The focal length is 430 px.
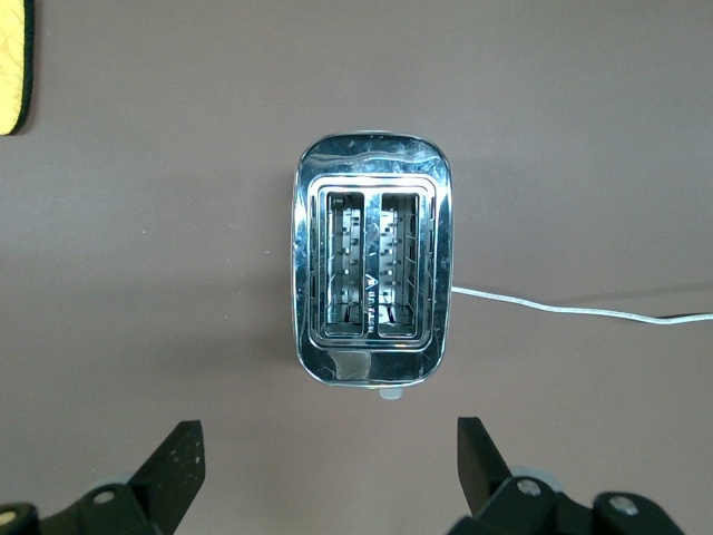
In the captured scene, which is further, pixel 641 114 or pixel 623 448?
pixel 623 448

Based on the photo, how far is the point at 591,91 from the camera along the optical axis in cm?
56.2

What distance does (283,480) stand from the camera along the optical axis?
62.9 centimetres

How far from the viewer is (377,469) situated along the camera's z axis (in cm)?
62.5

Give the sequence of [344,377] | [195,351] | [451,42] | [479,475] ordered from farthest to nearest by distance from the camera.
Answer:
[195,351] > [451,42] > [344,377] > [479,475]

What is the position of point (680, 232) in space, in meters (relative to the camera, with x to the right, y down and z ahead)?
(0.435, -0.050, 0.579)

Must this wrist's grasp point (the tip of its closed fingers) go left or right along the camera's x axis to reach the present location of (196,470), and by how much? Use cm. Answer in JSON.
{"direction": "left", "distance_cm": 4.6}

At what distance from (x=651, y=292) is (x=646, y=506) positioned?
60.1 centimetres

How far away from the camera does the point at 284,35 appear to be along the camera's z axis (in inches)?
22.08

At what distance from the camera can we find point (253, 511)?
0.64 meters

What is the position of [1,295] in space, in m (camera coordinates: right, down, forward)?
(-0.503, 0.038, 0.601)

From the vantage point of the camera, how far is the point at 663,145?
56.7 centimetres

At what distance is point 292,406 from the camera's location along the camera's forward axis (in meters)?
0.62

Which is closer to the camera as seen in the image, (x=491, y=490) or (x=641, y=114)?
(x=491, y=490)

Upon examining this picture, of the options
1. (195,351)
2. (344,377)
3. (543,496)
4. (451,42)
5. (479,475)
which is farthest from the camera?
(195,351)

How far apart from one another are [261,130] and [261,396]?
369mm

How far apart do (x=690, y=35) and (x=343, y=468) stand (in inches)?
29.41

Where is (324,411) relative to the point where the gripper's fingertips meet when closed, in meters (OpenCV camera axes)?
(-0.038, 0.144, 0.453)

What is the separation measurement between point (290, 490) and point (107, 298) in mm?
382

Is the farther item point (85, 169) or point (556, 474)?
point (556, 474)

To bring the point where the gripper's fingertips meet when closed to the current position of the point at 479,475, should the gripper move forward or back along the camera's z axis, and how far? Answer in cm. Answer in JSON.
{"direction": "back", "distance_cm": 4.2}

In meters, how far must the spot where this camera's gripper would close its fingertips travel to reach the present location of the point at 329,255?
0.27

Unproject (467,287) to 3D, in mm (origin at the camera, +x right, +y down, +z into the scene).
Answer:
(148, 24, 592)

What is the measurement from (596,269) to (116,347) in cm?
67.9

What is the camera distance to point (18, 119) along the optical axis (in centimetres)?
56.7

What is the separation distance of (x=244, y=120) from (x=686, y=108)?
22.99 inches

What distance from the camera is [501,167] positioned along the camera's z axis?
1.884ft
